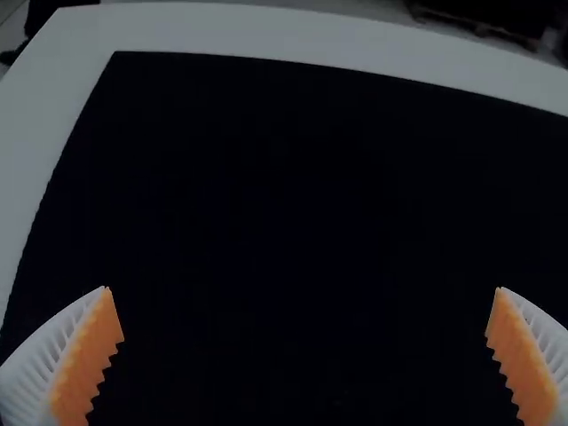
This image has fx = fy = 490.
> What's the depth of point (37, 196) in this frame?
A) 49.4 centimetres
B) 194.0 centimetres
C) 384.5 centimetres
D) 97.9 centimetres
A)
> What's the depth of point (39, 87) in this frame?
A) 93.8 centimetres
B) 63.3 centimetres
B)
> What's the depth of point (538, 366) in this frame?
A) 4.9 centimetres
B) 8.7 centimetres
B)
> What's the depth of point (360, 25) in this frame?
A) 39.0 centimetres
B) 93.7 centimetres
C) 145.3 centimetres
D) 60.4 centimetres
B)
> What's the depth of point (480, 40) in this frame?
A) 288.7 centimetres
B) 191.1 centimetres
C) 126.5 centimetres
A)
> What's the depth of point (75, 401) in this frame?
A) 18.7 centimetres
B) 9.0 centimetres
B)
